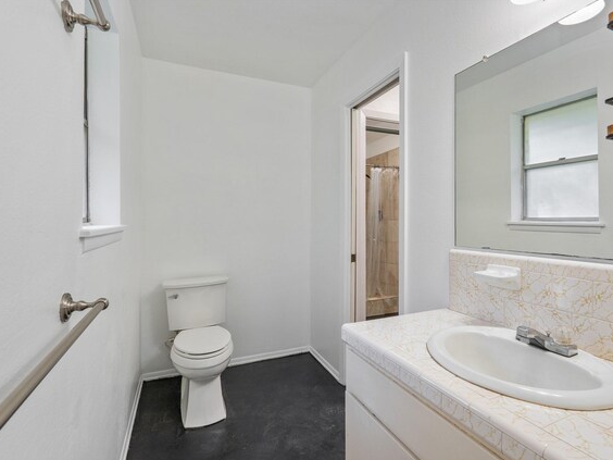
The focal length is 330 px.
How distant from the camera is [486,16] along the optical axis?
1.26 metres

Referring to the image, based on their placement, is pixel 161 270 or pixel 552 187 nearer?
pixel 552 187

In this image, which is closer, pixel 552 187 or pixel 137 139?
pixel 552 187

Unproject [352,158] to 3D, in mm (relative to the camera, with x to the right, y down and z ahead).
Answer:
(338, -520, 2351)

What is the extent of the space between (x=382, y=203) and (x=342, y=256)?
1.35m

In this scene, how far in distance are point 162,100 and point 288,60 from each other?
100 cm

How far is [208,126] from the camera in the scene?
261 centimetres

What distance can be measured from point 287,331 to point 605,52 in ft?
8.62

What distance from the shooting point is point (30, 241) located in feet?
2.08

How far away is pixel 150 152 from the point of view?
245 cm

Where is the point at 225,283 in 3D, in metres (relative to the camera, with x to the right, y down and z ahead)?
(-0.61, 0.40, 2.49)

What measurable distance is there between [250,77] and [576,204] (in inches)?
97.9

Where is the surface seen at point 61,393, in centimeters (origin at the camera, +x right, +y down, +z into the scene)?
(-59, 39, 80)

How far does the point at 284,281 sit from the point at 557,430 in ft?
7.77

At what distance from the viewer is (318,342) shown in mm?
2750

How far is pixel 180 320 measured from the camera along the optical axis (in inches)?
91.0

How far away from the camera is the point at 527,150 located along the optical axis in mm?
1145

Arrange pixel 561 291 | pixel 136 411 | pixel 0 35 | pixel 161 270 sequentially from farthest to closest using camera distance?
pixel 161 270, pixel 136 411, pixel 561 291, pixel 0 35

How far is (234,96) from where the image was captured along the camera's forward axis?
2692mm

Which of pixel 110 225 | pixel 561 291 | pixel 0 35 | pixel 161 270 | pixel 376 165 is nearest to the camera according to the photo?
pixel 0 35

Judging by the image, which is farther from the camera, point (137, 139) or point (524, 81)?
point (137, 139)

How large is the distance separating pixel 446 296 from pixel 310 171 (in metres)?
1.83

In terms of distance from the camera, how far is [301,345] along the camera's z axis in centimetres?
293
